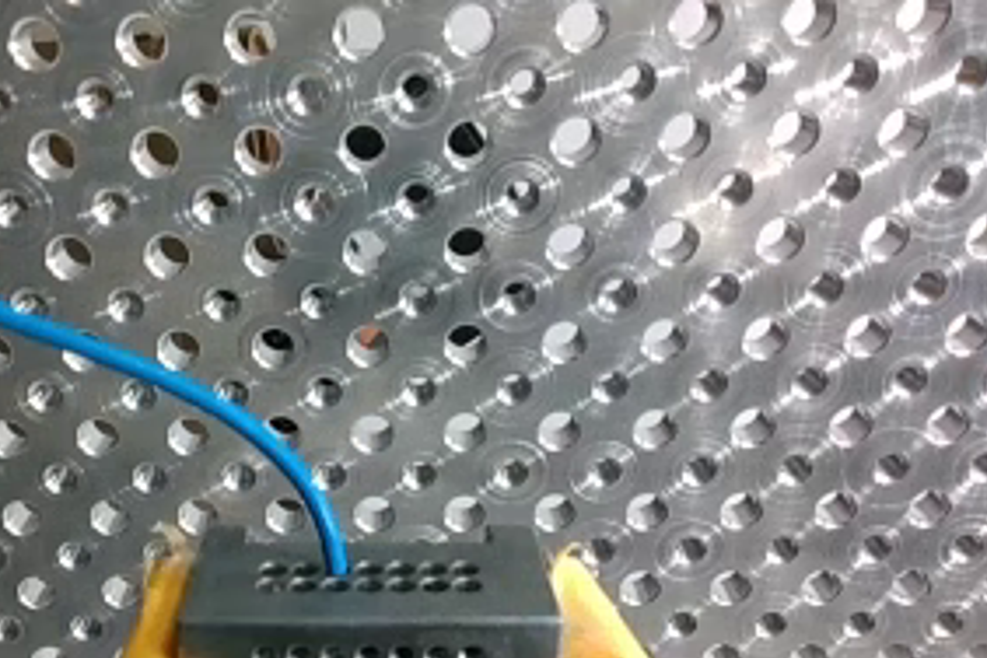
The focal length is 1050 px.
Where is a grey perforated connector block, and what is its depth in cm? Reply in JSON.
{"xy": [414, 631], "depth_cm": 11.1}
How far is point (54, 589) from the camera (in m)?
0.25
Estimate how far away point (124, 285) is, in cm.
21.6
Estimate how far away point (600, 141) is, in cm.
20.0
